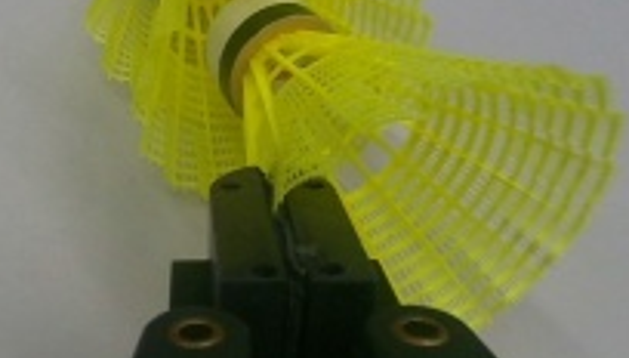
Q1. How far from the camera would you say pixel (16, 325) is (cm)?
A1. 12

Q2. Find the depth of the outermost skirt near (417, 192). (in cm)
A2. 15

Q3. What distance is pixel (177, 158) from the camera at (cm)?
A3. 15

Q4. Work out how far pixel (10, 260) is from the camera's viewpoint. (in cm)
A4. 13

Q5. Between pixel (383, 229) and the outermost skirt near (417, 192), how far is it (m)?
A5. 0.01

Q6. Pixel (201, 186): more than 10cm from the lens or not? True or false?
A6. true

